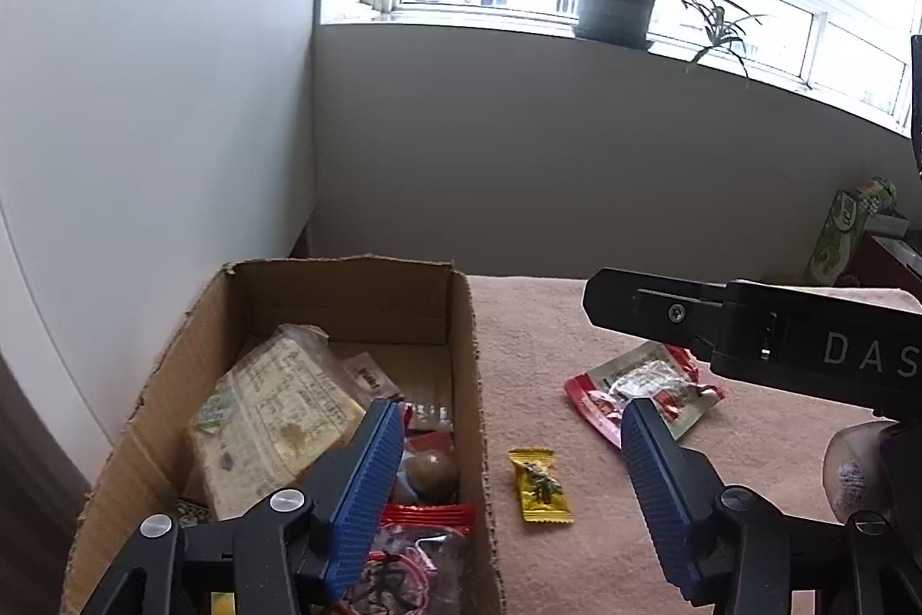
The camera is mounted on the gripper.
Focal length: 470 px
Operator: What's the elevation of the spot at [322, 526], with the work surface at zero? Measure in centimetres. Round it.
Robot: It's 14 centimetres up.
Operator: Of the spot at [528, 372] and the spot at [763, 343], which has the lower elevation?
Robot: It's the spot at [528, 372].
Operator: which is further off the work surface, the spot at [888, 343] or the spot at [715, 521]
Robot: It's the spot at [888, 343].
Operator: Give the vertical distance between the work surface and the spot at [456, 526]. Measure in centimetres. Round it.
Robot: It's 4 centimetres up.
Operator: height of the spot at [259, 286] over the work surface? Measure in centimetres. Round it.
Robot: Its height is 4 centimetres.
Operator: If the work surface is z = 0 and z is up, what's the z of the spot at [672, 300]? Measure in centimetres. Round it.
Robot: Its height is 15 centimetres.
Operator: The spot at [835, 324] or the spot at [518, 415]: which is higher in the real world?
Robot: It's the spot at [835, 324].
